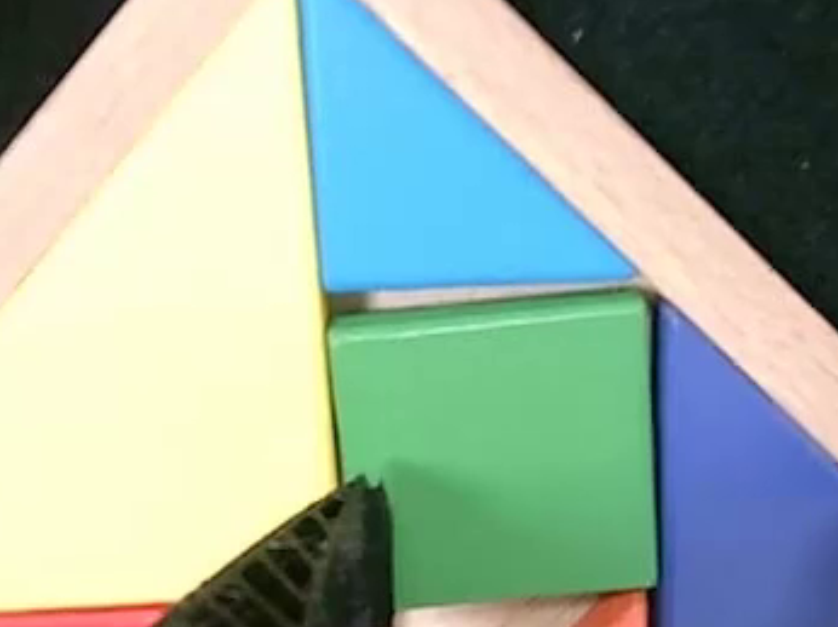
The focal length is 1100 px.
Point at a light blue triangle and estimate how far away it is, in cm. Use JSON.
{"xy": [415, 170], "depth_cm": 12.3}
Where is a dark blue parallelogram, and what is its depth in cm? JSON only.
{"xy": [744, 555], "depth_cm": 13.8}
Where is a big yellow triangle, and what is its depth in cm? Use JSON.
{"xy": [115, 386], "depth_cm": 12.7}
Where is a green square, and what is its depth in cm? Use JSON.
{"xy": [502, 439], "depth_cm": 12.8}
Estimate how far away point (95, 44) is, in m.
0.116
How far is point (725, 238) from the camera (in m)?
0.129
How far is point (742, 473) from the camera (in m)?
0.135
